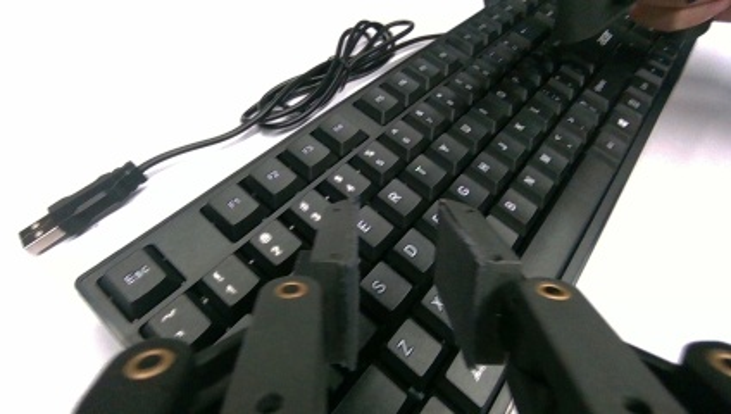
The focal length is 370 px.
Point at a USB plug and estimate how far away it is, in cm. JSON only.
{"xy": [80, 209], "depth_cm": 13.9}
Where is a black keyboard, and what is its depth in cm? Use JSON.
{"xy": [500, 125], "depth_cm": 18.7}
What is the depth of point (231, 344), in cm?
6.6
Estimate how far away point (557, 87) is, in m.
0.21
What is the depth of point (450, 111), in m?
0.18
